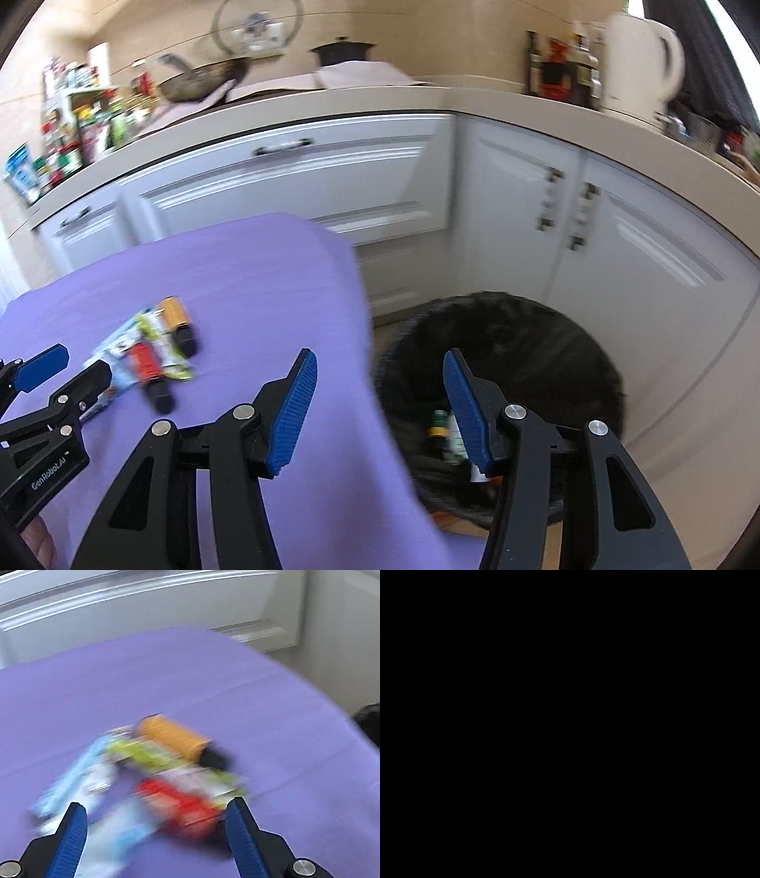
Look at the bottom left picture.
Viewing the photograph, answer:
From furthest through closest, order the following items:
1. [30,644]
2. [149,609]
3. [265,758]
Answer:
[149,609], [30,644], [265,758]

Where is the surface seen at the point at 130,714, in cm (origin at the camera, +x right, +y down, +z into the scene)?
(-5.2, -0.9, 26.9)

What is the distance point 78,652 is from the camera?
0.364 metres

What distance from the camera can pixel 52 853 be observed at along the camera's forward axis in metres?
0.081

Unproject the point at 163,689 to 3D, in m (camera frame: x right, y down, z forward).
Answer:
(-0.025, -0.033, 0.295)

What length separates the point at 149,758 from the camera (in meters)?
0.202

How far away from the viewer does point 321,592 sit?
2.229 feet

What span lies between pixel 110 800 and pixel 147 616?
46.6cm

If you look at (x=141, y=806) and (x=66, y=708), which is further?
(x=66, y=708)

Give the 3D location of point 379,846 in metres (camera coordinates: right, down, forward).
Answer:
(0.122, 0.076, 0.158)

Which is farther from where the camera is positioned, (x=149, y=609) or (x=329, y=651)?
(x=329, y=651)

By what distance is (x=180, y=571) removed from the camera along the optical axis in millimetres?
552

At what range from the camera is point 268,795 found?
197mm

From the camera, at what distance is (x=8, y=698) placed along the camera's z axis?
0.298m

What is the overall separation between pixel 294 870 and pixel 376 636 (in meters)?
0.676

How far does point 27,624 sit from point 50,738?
0.349 metres

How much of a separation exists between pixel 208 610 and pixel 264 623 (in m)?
0.166

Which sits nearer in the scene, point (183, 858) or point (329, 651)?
point (183, 858)

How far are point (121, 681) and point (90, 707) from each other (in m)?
0.048

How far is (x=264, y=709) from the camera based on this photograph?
0.266m

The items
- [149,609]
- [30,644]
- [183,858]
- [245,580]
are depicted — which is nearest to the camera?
[183,858]

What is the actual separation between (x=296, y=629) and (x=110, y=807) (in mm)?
741

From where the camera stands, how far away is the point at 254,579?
2.066 feet
